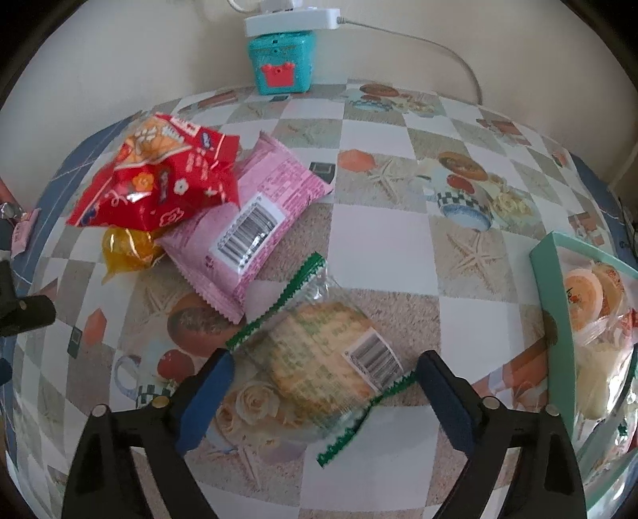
<question>What is the depth value of the spot at [319, 121]?</question>
<answer>Roughly 20.9 centimetres from the viewpoint.</answer>
<question>the spot at [226, 145] or the spot at [171, 100] nearer to camera</question>
<answer>The closer one is the spot at [226, 145].</answer>
<question>The spot at [364, 88] is it farther from camera than the spot at [513, 407]? Reply YES or NO.</question>
<answer>YES</answer>
